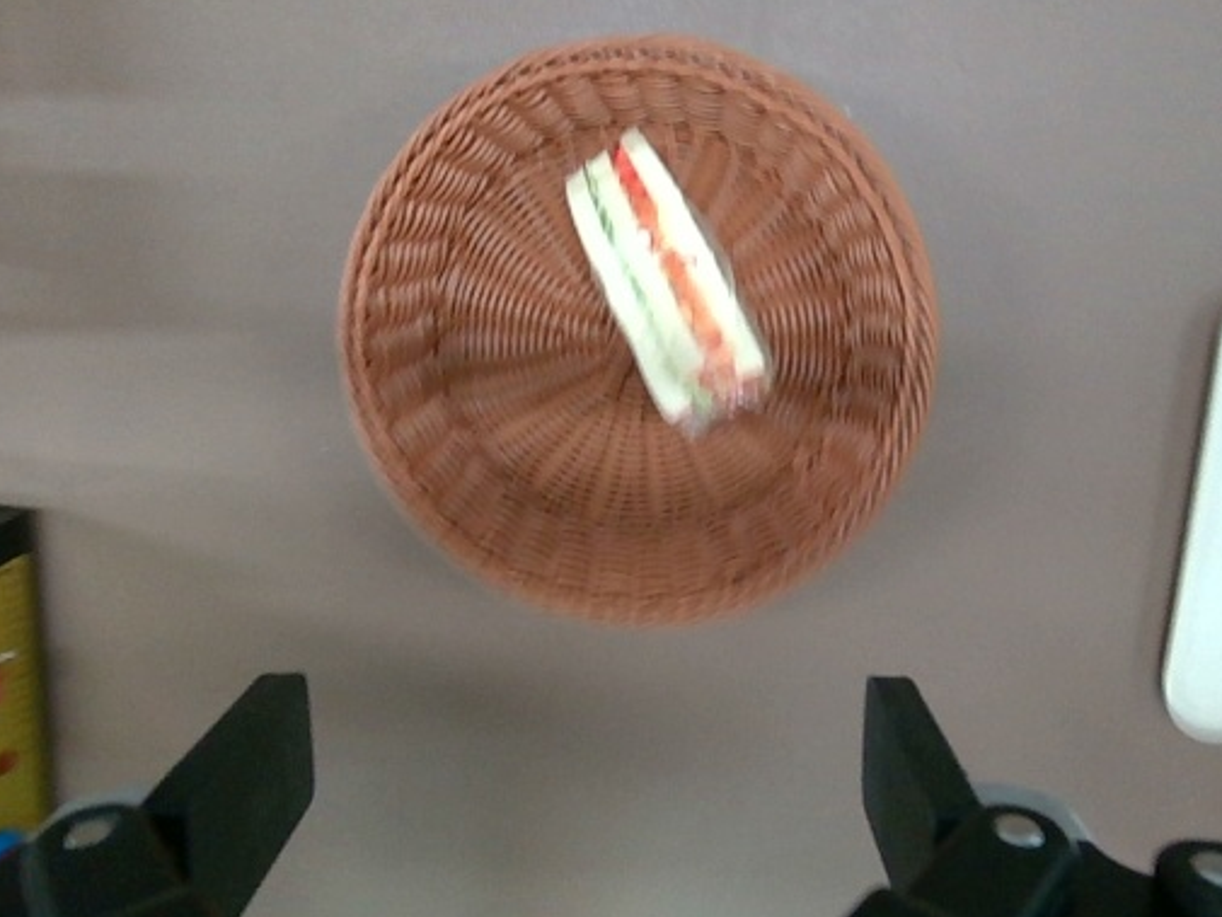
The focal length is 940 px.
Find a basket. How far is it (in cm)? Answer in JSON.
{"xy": [538, 376], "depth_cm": 50.6}
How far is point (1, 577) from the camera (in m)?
0.52
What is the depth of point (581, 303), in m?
0.49
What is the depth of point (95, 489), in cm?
54.3
